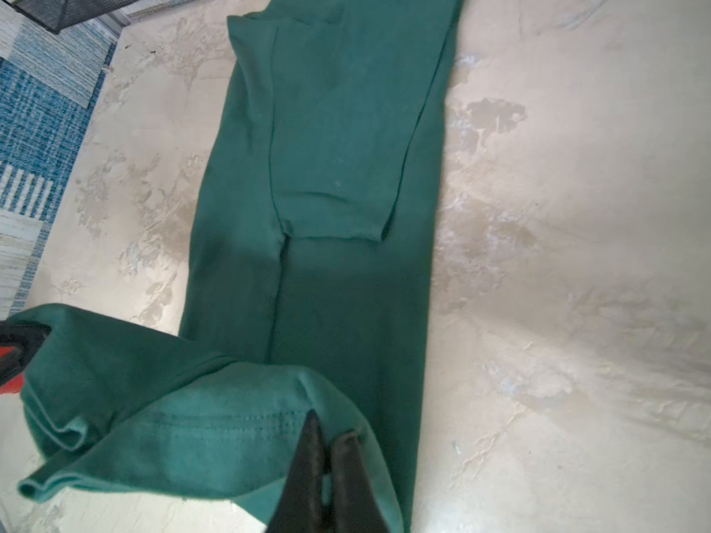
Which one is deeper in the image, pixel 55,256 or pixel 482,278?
pixel 55,256

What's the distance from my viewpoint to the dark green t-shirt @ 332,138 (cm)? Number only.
26.0

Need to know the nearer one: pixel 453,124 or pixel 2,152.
pixel 453,124

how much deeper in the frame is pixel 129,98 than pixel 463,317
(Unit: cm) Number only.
22.4

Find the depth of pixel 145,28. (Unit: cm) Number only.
45.1

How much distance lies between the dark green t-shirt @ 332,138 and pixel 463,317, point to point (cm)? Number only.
17.2

